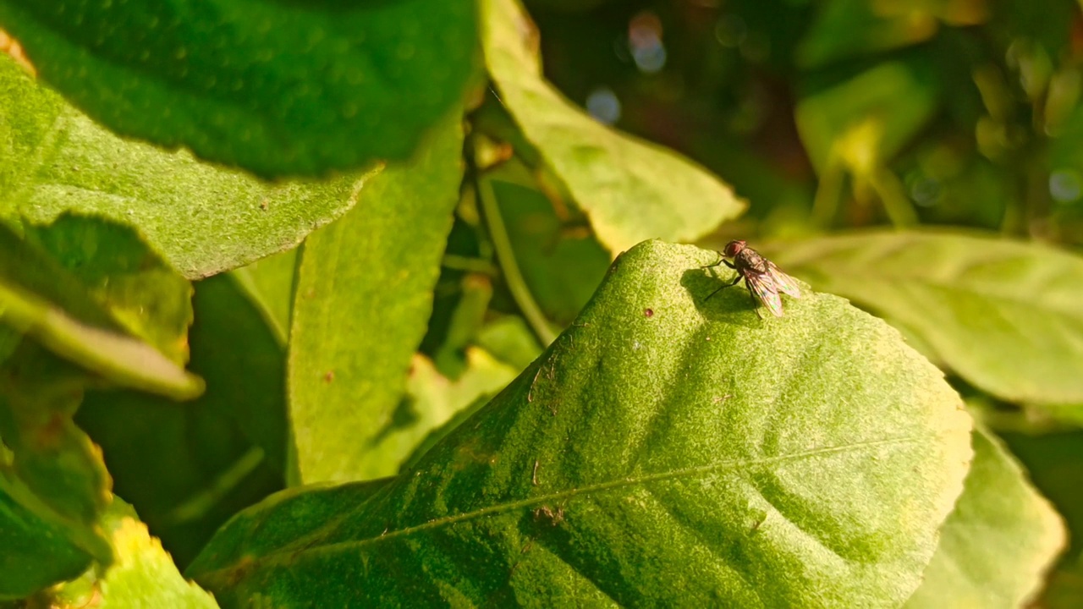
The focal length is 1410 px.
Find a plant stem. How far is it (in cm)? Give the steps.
Pixel: (511, 265)
Opposite edges: (476, 178), (546, 345)
Size in pixels = sqrt((546 - 476)^2 + (345 - 178)^2) = 181 px
Physical size ≈ 2.0 cm
Distance = focal length * physical size / size in pixels = 1410 * 2.0 / 181 = 15.6 cm
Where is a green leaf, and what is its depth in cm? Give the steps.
Pixel: (643, 469)
Opposite edges: (189, 573), (963, 409)
Size in pixels = sqrt((963 - 189)^2 + (573 - 409)^2) = 791 px
Physical size ≈ 5.3 cm
Distance = focal length * physical size / size in pixels = 1410 * 5.3 / 791 = 9.4 cm
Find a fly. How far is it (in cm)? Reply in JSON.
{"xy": [757, 277], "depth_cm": 11.1}
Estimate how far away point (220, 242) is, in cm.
9.5
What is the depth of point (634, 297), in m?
0.099
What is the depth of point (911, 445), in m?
0.095
